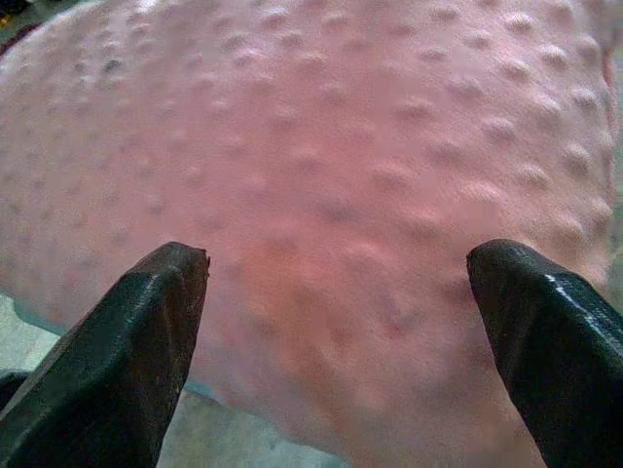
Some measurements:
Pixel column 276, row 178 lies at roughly 13.4 centimetres from the camera.
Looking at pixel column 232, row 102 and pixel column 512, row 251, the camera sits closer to pixel column 512, row 251.
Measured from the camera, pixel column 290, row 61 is 15.3 centimetres away.
